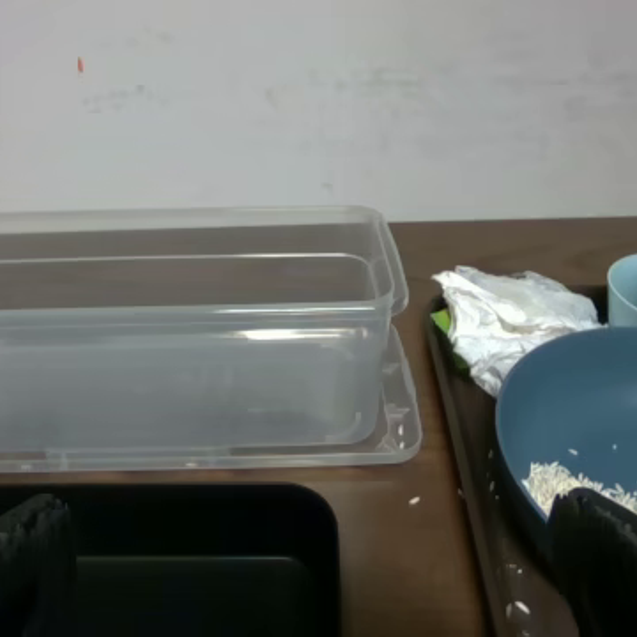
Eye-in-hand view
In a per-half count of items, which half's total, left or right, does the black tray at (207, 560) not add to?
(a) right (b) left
a

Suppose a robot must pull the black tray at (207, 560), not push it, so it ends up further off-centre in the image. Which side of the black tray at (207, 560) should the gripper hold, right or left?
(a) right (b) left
b

